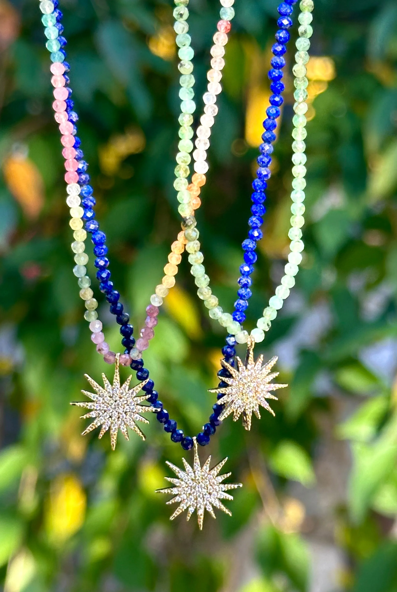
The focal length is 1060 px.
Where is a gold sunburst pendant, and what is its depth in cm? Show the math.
Location: (114, 406)
Edges: (87, 375), (143, 439)
Apparent span = √((143 − 87)² + (439 − 375)²) = 85 px
Real span ≈ 2.1 cm
Depth = focal length × real span / apparent span = 1060 × 2.1 / 85 = 26.2 cm
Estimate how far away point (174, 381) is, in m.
0.352
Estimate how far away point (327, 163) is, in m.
0.377
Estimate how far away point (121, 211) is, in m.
0.376
